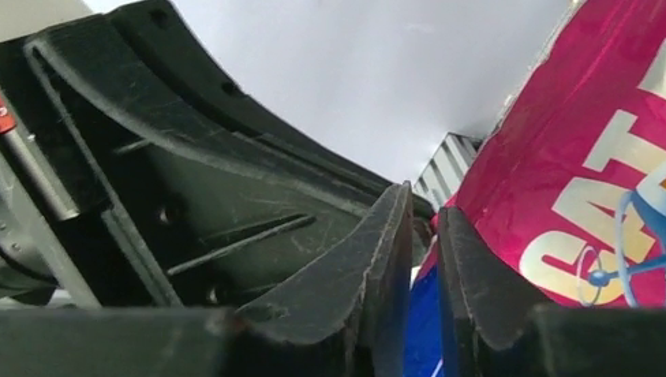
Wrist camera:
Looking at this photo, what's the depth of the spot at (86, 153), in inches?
7.1

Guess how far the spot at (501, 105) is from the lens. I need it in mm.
678

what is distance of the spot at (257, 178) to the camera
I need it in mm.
174

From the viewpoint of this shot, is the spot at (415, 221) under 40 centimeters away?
Yes.

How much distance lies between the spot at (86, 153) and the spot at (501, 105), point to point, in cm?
57.3

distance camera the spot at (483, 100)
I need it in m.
0.667

